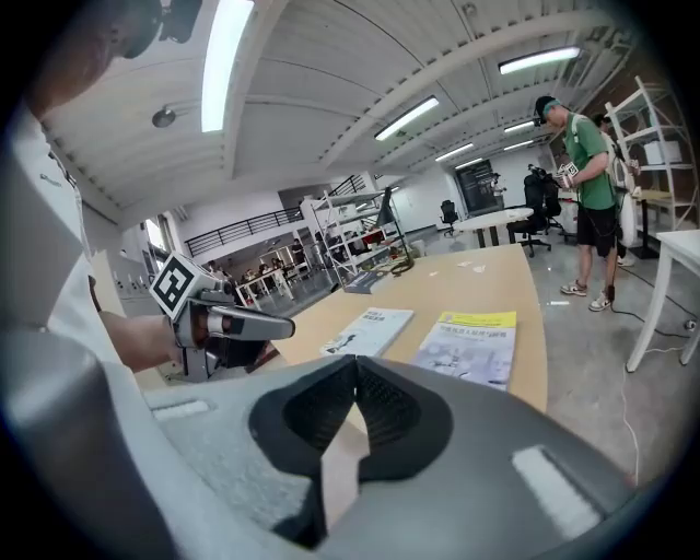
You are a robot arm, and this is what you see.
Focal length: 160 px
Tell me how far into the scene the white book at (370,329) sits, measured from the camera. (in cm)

~48.4 centimetres

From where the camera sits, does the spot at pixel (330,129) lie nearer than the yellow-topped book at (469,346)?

no

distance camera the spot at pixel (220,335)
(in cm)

~15.9 centimetres

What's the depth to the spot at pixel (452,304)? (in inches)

~17.9 inches

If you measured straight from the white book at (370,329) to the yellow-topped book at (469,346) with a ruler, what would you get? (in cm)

~27.7 centimetres

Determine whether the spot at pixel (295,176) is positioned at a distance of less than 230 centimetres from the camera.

no

